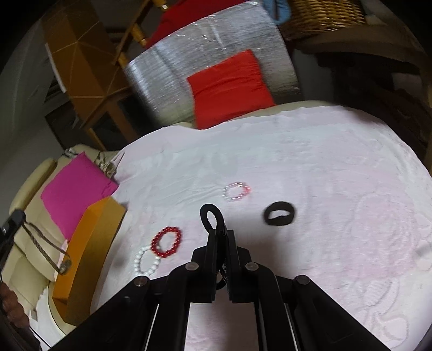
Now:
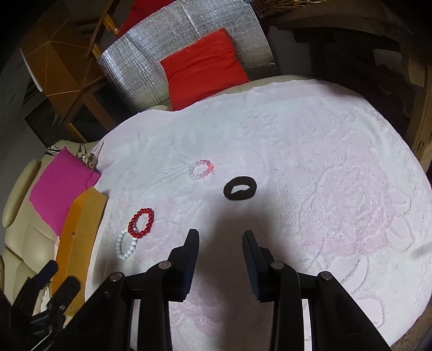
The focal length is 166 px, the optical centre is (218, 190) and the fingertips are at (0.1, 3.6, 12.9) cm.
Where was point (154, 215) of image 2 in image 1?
[182, 235]
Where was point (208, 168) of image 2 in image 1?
[243, 190]
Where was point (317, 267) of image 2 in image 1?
[355, 291]
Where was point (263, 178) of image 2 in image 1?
[302, 204]
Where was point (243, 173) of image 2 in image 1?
[281, 198]
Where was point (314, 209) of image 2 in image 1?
[352, 236]
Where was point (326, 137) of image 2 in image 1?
[358, 165]
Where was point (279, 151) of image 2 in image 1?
[315, 177]
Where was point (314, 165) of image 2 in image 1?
[350, 193]
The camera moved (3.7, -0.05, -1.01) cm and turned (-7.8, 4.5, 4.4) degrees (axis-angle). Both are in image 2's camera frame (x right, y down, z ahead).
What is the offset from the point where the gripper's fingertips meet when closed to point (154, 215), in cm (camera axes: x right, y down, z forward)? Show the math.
In image 1: (182, 235)
Lens distortion: too large to triangulate
Depth ≈ 27.5 cm
Right of the camera ≈ -11.3 cm
Down from the camera ≈ 4.4 cm
From the fingertips = (right, down, depth) − fingertips = (-11.3, 4.4, 27.5) − (0.1, 3.6, 12.9) = (-11.4, 0.8, 14.6) cm
Between the fingers? no
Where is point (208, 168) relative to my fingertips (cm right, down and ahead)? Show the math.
In image 1: (243, 190)
Lens distortion: small
With the camera's turn undone = (243, 190) rotated by (7.8, -4.5, -4.4) degrees = (229, 166)
Parallax in x = 229 − 208 = 21 px
Pixels from centre = 229 − 218 = 11 px
Depth = (focal length × move right − pixels from centre × move ahead) / parallax = (166 × 3.7 − 11 × (-1.01)) / 21 = (614.2 − (-11.11)) / 21 = 625.31 / 21 = 29.8 cm
Right of the camera = (x − centre x) × depth / focal length = (208 − 218) × 29.8 / 166 = -1.8 cm
Down from the camera = (y − centre y) × depth / focal length = (168 − 190) × 29.8 / 166 = -3.9 cm
From the fingertips = (right, down, depth) − fingertips = (-1.8, -3.9, 29.8) − (0.1, 3.6, 12.9) = (-1.9, -7.5, 16.9) cm
Between the fingers? no
